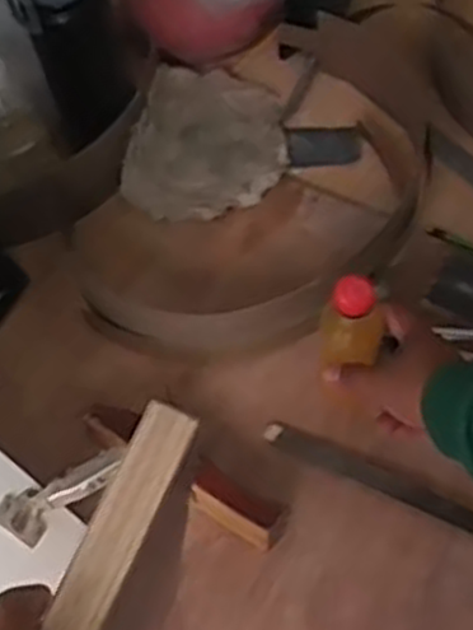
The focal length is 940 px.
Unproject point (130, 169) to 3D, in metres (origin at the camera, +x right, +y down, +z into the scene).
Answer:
(-0.110, -0.150, 0.998)

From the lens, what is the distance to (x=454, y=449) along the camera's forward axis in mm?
622

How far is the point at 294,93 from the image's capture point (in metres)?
1.029

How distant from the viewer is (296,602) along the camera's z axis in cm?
76.1

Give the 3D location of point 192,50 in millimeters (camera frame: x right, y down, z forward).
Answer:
(-48, -293, 1067)

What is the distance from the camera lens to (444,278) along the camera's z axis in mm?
884

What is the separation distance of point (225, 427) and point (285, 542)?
11.9 centimetres

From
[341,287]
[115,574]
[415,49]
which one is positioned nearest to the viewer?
[115,574]

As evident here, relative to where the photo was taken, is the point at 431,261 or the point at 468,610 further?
the point at 431,261

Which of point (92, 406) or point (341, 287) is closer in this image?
point (341, 287)

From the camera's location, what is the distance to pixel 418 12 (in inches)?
37.21

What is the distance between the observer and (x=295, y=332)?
0.825 meters

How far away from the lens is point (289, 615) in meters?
0.757

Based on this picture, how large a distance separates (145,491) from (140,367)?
20.08 inches

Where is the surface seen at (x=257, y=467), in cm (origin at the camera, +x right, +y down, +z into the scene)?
(1.9, 13.5, 82.7)

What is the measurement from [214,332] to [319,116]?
1.064 ft

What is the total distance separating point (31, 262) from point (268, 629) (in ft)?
1.453

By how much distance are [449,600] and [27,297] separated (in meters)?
0.508

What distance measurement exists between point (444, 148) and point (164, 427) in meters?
0.697

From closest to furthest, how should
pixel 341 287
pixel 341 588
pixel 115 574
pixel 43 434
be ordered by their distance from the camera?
pixel 115 574 < pixel 341 287 < pixel 341 588 < pixel 43 434

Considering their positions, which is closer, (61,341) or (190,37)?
(61,341)

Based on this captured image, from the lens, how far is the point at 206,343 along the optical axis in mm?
835

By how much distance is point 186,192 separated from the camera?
3.167ft
